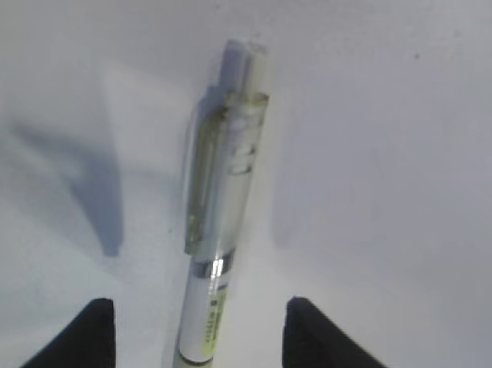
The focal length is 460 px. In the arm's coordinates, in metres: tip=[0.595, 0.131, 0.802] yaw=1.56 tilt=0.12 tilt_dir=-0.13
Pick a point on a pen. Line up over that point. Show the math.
Pen: pixel (231, 127)
Going straight down, the gripper lands at: (199, 297)
Offset right in the image ≈ 0.006 m
Offset up in the image ≈ 0.050 m
Image right, in the arm's axes = (cos(yaw), sin(yaw)) = (cos(1.56), sin(1.56)) = (0.011, 1.000)
Image up, in the arm's axes = (-sin(yaw), cos(yaw)) = (-1.000, 0.011)
Move = offset right * image right + offset up * image up = 0.006 * (0.011, 1.000) + 0.050 * (-1.000, 0.011) = (-0.050, 0.007) m
Goal = tip + move = (0.595, 0.131) + (-0.050, 0.007) = (0.545, 0.138) m
Length of the move = sqrt((-0.050)^2 + 0.007^2) = 0.050 m
Lined up before moving (within 0.02 m)? 0.050 >= 0.02, so no
